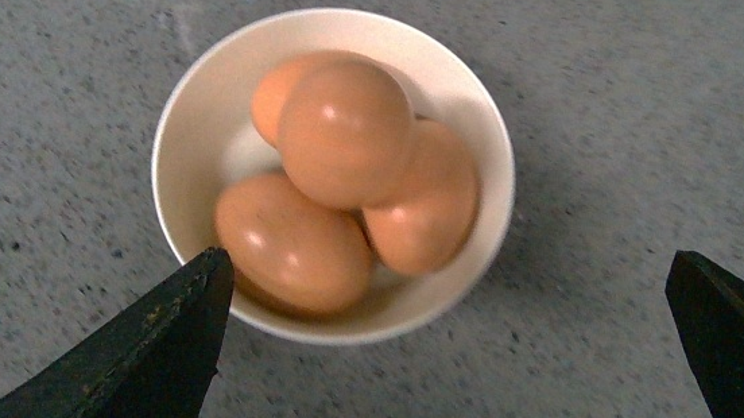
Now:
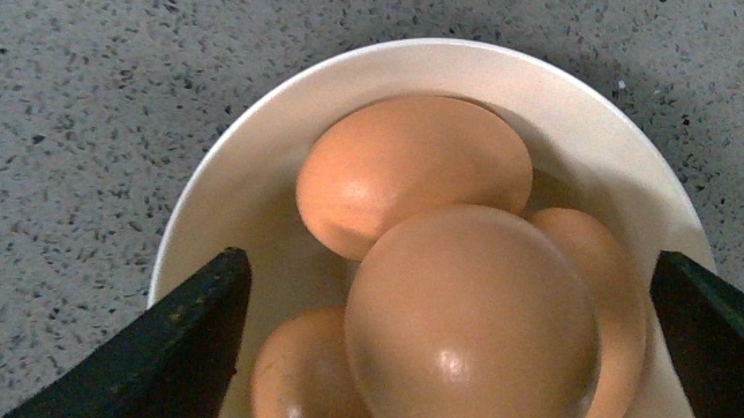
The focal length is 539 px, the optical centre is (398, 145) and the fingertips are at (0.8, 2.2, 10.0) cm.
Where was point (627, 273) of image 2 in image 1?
[462, 153]
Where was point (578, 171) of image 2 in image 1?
[435, 102]
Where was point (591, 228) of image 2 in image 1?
[438, 128]
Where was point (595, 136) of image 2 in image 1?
[438, 72]
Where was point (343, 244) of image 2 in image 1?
[272, 128]
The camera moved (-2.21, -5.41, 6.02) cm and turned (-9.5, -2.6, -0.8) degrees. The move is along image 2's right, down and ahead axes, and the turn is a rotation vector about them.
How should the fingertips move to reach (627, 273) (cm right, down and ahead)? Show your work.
Match in image 1: (462, 153)
Lens distortion: small
Without the rotation = (462, 153) rotated by (9.5, 2.6, 0.8) degrees = (488, 64)
Shift in y = 64 - 273 = -209 px
Pixels from centre = 64 - 145 = -81 px
Depth = (focal length * move down - pixels from centre * move ahead) / shift = (539 * (-5.41) - (-81) * 6.02) / (-209) = (-2915.99 - (-487.62)) / (-209) = -2428.37 / (-209) = 11.6 cm
Right of the camera = (x - centre x) * depth / focal length = (627 - 398) * 11.6 / 539 = 4.9 cm
Down from the camera = (y - centre y) * depth / focal length = (273 - 145) * 11.6 / 539 = 2.8 cm
From the fingertips = (right, down, depth) - fingertips = (4.9, 2.8, 11.6) - (0.8, 2.2, 10.0) = (4.1, 0.6, 1.6) cm
Would the fingertips close on that exact spot? maybe
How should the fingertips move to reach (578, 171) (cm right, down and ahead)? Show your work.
Match in image 1: (435, 102)
Lens distortion: small
Without the rotation = (435, 102) rotated by (9.5, 2.6, 0.8) degrees = (462, 10)
Shift in y = 10 - 171 = -161 px
Pixels from centre = 10 - 145 = -135 px
Depth = (focal length * move down - pixels from centre * move ahead) / shift = (539 * (-5.41) - (-135) * 6.02) / (-161) = (-2915.99 - (-812.7)) / (-161) = -2103.29 / (-161) = 13.1 cm
Right of the camera = (x - centre x) * depth / focal length = (578 - 398) * 13.1 / 539 = 4.4 cm
Down from the camera = (y - centre y) * depth / focal length = (171 - 145) * 13.1 / 539 = 0.6 cm
From the fingertips = (right, down, depth) - fingertips = (4.4, 0.6, 13.1) - (0.8, 2.2, 10.0) = (3.6, -1.6, 3.1) cm
Would the fingertips close on that exact spot? no
